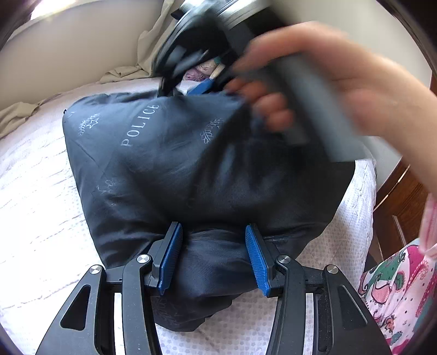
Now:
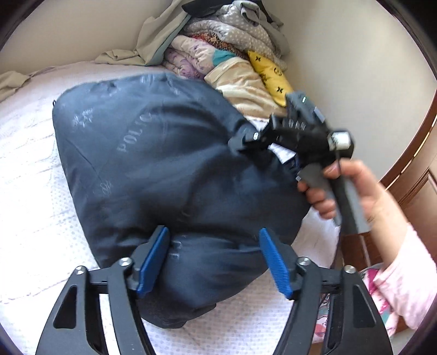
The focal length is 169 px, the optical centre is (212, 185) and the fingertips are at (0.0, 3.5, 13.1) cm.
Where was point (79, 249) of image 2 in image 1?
[90, 251]
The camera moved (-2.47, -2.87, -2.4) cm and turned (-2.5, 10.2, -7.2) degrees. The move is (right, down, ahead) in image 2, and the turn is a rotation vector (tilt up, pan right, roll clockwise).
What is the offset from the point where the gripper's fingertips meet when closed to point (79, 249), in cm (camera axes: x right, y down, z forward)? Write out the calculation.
Same point in image 1: (90, 251)
Lens distortion: too large to triangulate
Estimated depth ≈ 12.1 cm
Right of the camera ≈ -13.4 cm
Down from the camera ≈ 6.5 cm
From the fingertips = (right, down, depth) - fingertips = (-13.4, 6.5, 12.1) - (0.0, 3.5, 13.1) = (-13.4, 3.0, -1.0) cm
If I closed now, would that point be between the fingertips? no
